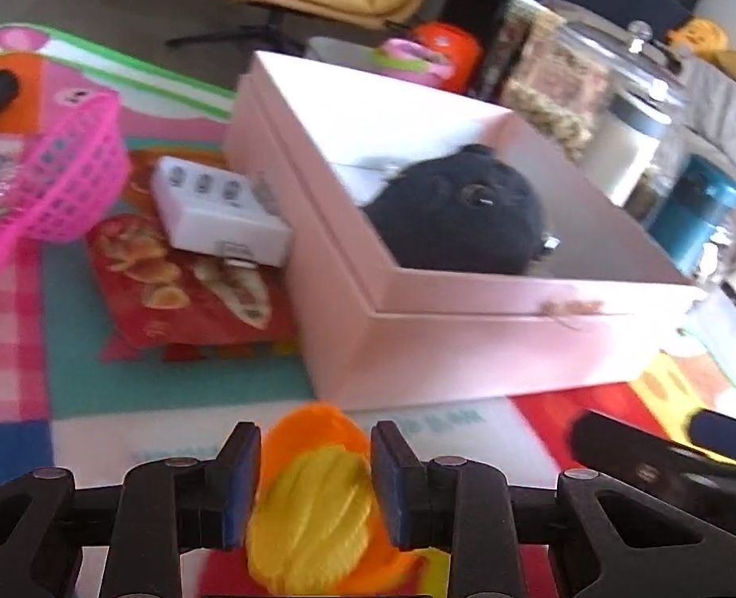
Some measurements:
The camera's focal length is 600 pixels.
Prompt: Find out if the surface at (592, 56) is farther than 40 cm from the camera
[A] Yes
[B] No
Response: A

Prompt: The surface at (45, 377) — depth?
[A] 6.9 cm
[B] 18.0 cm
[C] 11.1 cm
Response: B

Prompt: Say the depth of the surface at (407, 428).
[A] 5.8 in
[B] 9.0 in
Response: B

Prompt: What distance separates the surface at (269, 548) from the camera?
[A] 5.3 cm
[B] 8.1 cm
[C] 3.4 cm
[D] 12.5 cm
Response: D

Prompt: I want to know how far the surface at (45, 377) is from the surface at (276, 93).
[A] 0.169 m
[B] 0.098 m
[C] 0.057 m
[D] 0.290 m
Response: A

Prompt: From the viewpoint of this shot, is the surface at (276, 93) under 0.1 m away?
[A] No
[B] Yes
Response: A

